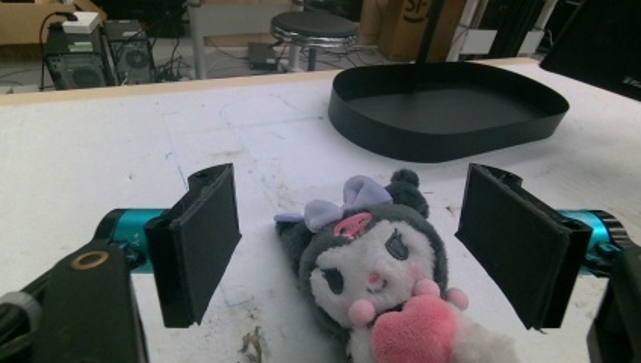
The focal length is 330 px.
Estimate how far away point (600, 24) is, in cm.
29.3
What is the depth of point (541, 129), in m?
0.34
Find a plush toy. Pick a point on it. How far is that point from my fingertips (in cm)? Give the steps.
Where the fingertips would meet: pixel (348, 203), depth ~ 11.4 cm
Plush toy: pixel (366, 247), depth ~ 13.8 cm
Ahead = object depth - fingertip depth = 13.8 - 11.4 = 2.4 cm
Right of the fingertips ~ 1.0 cm
Down from the fingertips ~ 2.0 cm
Distance = sqrt(ahead**2 + right**2 + down**2) = sqrt(2.4**2 + 1.0**2 + 2.0**2) = 3.3 cm
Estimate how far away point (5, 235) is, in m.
0.18
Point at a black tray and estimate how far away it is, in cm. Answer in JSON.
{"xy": [434, 112], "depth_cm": 37.9}
